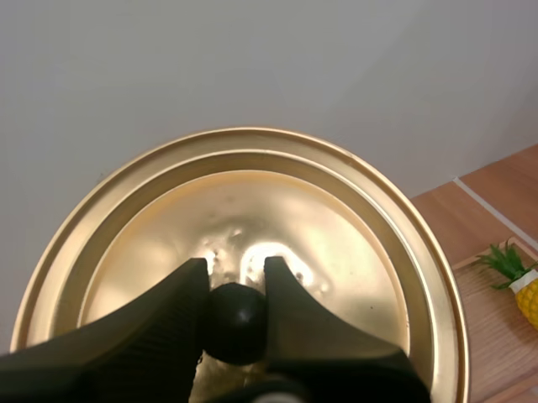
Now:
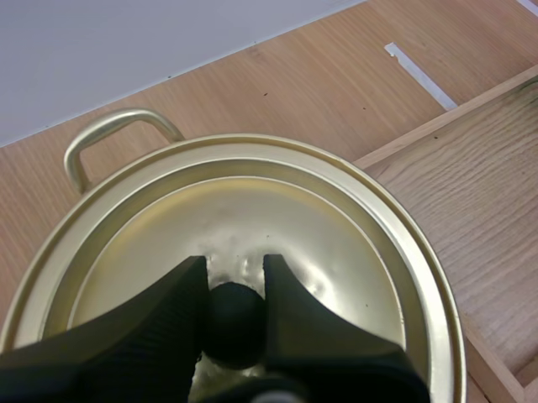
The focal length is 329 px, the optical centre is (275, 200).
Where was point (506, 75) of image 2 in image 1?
[470, 253]
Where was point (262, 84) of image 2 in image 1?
hidden
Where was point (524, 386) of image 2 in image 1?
out of view
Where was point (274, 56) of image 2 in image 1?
hidden
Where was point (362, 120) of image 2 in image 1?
hidden
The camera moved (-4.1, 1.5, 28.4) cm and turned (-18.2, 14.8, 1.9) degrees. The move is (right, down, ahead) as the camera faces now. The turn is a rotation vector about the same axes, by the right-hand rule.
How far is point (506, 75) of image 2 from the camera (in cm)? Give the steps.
In image 1: (470, 253)
Lens distortion: small
Without the rotation = (470, 253) rotated by (18.2, -14.8, -1.9) degrees = (368, 142)
Disparity in x = 368 - 506 = -138 px
Pixels from centre = 368 - 275 = 93 px
Depth = (focal length * move right - pixels from centre * move ahead) / disparity = (329 * (-4.1) - 93 * 28.4) / (-138) = (-1348.9 - 2641.2) / (-138) = -3990.1 / (-138) = 28.9 cm
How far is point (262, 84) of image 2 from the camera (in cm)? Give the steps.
In image 1: hidden, so can't triangulate
Estimated depth ≈ 27.5 cm
